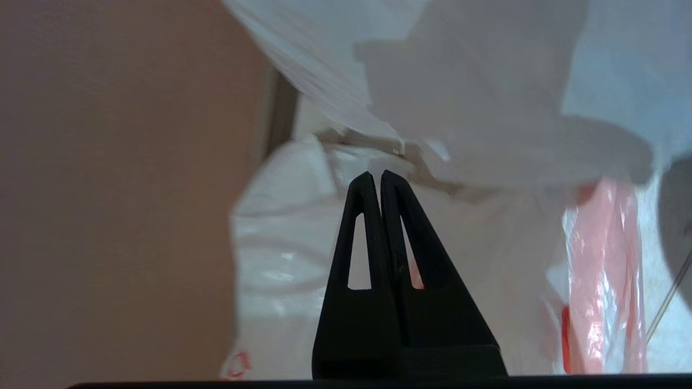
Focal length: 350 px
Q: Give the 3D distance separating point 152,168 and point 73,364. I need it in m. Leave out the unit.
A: 0.124
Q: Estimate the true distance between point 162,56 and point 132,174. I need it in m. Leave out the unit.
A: 0.070
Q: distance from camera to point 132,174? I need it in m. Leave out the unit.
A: 0.201
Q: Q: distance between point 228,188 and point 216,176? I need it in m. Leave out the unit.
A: 0.018
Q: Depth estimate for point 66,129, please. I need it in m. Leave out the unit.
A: 0.168
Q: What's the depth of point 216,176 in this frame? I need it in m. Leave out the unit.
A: 0.260
